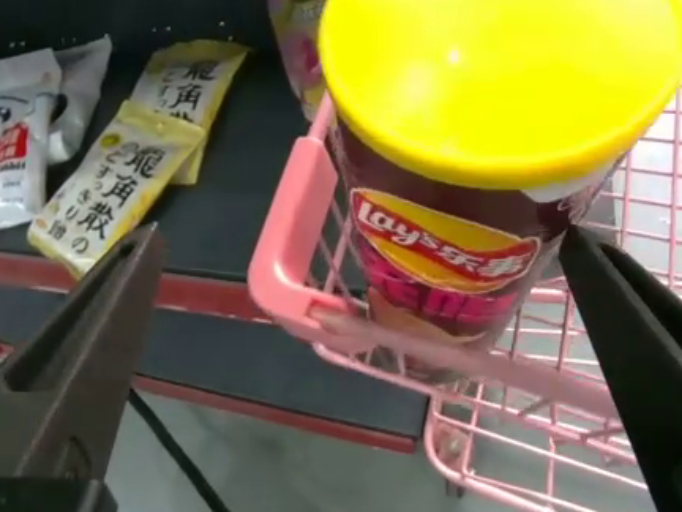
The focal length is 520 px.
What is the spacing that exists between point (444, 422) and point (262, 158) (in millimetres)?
438

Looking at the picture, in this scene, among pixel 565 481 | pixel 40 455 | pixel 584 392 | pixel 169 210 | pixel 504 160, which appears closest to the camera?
pixel 40 455

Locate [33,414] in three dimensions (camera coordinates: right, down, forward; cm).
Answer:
(-4.2, 2.2, 6.9)

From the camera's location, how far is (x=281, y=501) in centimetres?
84.5

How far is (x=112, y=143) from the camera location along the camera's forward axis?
54.4cm

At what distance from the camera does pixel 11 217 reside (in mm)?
550

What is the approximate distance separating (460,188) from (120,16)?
629 mm

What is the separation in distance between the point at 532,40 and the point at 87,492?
0.100 m

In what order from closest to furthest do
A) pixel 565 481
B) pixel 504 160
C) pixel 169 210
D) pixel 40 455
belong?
pixel 40 455, pixel 504 160, pixel 169 210, pixel 565 481

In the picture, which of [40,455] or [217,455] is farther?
[217,455]

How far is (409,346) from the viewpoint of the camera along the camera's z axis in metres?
0.173

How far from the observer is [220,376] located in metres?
0.845

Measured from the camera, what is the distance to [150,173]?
50.5 centimetres

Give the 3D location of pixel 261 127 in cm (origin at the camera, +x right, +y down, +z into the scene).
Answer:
(-8.2, -13.1, 52.7)

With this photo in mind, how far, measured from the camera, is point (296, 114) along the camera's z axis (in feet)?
1.707

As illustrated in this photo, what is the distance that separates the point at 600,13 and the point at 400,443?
0.709 metres

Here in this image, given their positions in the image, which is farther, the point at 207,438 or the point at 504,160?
the point at 207,438

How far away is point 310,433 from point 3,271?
531mm

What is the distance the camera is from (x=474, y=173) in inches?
3.70

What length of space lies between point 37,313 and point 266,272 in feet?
3.267

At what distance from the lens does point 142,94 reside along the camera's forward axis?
0.575m

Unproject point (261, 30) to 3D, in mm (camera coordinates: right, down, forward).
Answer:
(-87, -243, 559)

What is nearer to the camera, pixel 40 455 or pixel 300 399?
pixel 40 455
